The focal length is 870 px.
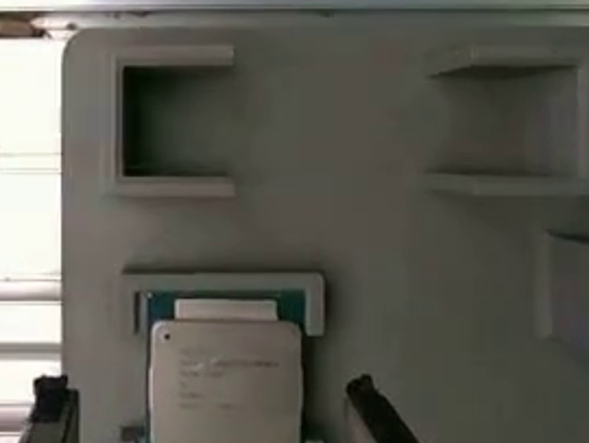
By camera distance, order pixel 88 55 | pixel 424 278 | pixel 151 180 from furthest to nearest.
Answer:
pixel 424 278 > pixel 88 55 > pixel 151 180

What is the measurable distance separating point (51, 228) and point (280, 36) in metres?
0.090

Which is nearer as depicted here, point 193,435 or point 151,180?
point 151,180

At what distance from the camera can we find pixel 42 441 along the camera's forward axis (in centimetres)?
12.9

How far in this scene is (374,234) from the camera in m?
0.265

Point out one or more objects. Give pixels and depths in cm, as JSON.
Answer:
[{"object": "grey tray", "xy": [443, 304], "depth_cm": 27.1}, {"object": "cpu", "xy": [219, 382], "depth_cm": 24.7}]

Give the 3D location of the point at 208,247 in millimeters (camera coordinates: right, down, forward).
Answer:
(-26, 7, 258)

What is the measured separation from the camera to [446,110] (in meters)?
0.265

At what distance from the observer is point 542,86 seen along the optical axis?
25.1cm

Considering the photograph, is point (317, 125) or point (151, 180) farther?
point (317, 125)

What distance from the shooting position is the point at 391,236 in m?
0.266

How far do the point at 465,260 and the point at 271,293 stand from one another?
61 mm

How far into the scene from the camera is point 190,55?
8.44 inches

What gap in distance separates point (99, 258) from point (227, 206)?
0.135 feet

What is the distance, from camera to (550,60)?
23.0 cm

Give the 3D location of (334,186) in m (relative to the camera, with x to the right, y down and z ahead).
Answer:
(0.011, -0.011, 0.262)

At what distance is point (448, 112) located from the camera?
0.265m
